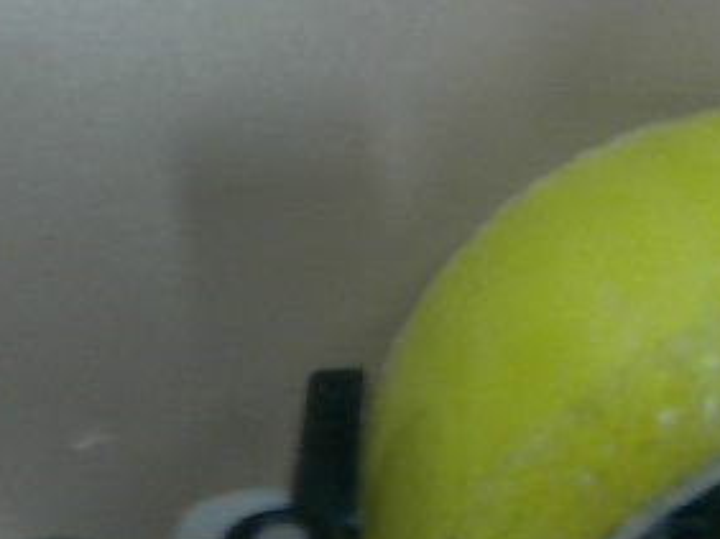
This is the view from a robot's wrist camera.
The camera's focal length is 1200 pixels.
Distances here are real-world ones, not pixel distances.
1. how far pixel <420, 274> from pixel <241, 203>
2.6 cm.
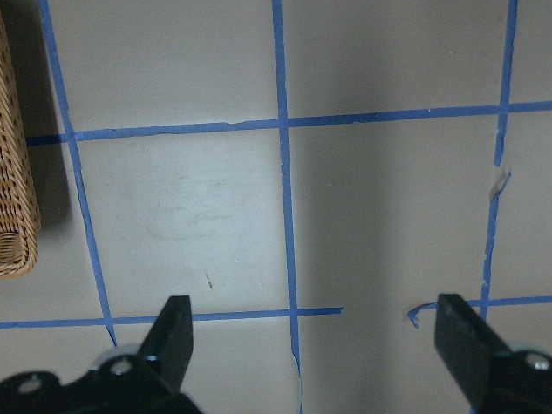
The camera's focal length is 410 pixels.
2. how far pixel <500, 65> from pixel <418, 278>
25.4 cm.
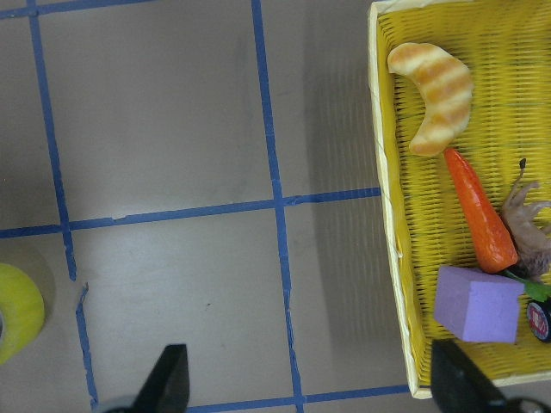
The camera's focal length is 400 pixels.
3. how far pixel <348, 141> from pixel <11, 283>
39.8 cm.
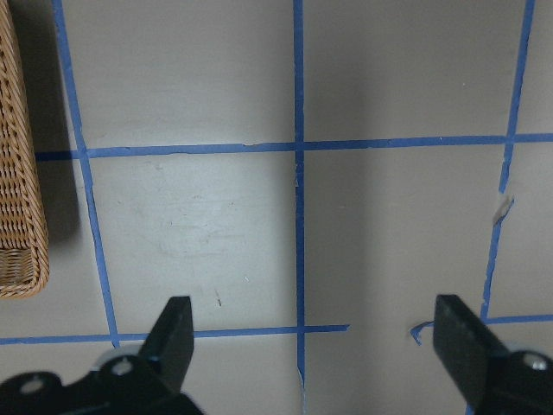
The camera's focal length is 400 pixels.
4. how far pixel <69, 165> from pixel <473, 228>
46.9 cm.
